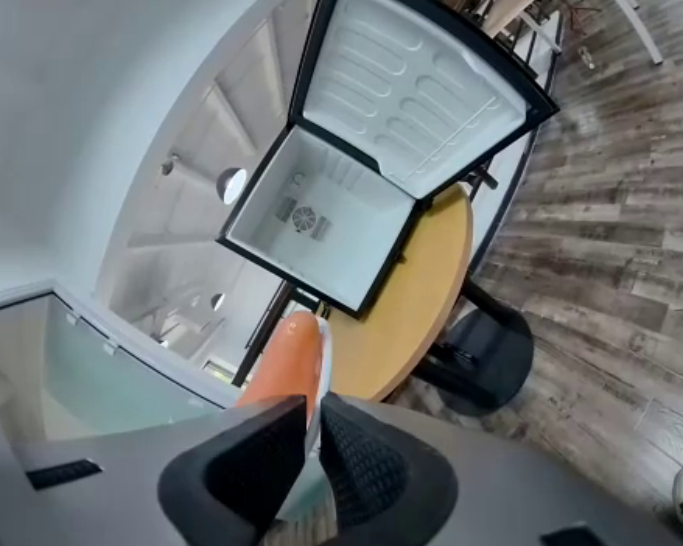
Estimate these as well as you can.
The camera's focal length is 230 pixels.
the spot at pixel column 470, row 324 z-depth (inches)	47.6
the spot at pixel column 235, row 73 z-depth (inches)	111.0
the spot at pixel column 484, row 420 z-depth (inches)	32.7
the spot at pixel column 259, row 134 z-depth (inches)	144.9
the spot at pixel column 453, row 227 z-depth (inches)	20.8
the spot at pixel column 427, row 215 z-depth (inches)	26.9
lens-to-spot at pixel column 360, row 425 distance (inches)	3.1
